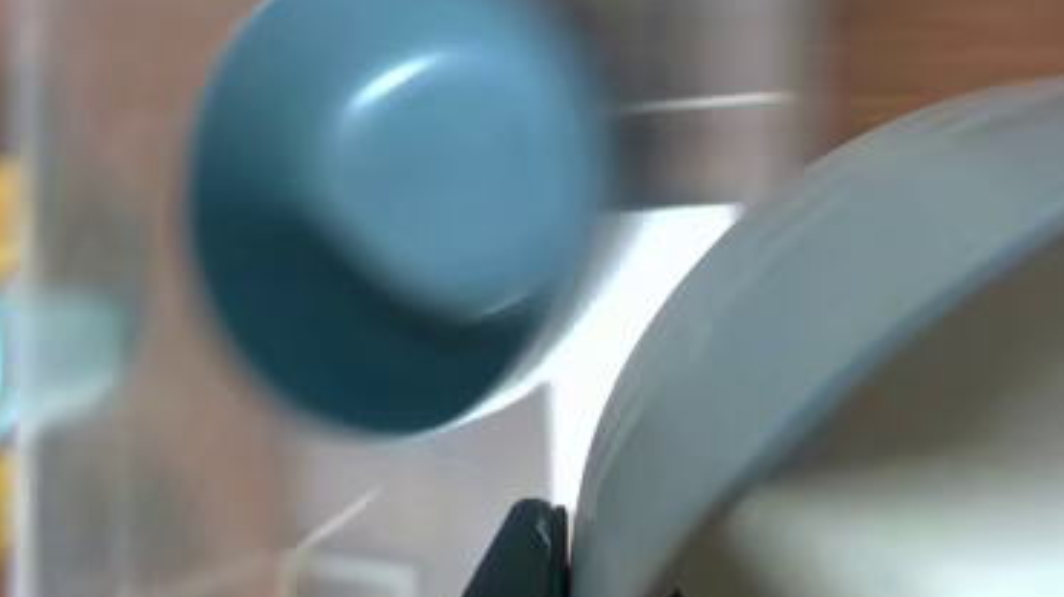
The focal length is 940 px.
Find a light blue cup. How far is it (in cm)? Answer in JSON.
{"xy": [396, 154], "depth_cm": 37.5}
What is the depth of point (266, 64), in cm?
34.0
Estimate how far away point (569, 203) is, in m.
0.36
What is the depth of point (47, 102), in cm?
32.4
